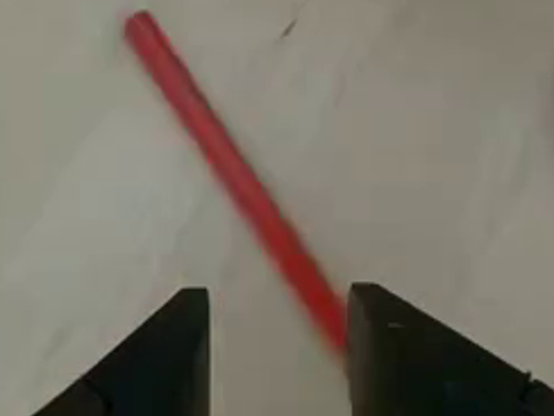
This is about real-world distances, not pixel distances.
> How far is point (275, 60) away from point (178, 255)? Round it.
~2 inches
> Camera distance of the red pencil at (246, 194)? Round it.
~7 inches
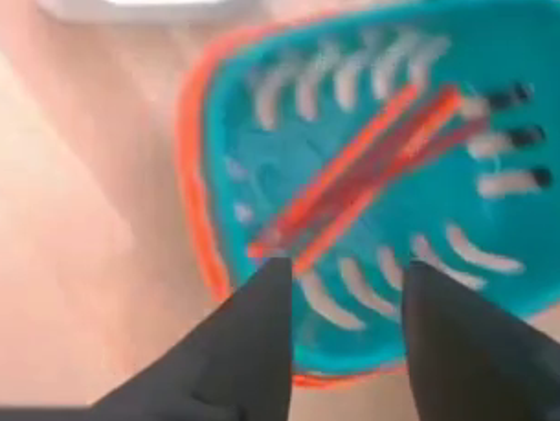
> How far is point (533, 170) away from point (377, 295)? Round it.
~5 inches
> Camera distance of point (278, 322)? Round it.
~3 inches
